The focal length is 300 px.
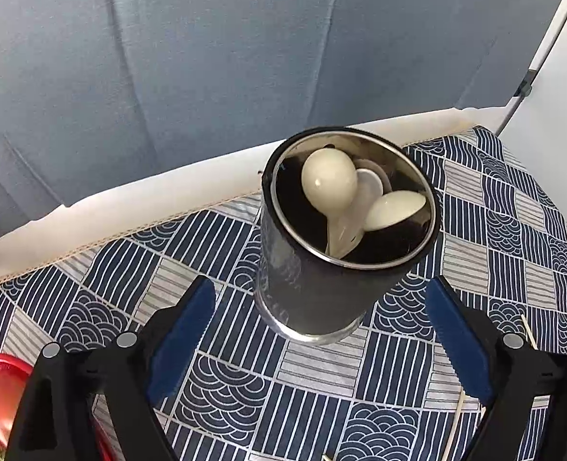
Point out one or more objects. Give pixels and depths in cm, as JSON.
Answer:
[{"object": "dark metal utensil holder", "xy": [305, 291], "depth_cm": 17.2}, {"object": "blue patterned tablecloth", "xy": [320, 407], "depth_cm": 23.7}]

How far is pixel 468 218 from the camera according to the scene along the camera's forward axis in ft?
1.184

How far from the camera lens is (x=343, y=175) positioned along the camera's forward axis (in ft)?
0.642

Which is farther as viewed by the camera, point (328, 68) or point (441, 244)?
point (441, 244)

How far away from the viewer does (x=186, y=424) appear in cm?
21.7

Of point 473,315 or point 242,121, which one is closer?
point 473,315

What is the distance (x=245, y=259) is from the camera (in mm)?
307

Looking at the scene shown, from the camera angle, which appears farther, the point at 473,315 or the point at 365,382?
the point at 365,382

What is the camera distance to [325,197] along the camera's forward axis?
197mm

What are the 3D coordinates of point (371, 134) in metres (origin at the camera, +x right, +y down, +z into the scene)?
(0.059, -0.064, 0.187)

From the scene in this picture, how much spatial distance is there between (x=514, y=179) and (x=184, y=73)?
21.78 inches

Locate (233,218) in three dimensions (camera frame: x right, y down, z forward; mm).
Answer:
(-56, -12, 331)

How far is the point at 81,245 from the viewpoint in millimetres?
293

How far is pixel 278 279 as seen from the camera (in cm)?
18.9

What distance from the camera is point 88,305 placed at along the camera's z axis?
25.9 cm

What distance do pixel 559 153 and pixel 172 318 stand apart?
895 mm

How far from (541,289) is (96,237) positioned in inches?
23.44

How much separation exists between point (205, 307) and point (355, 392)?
20.2 centimetres
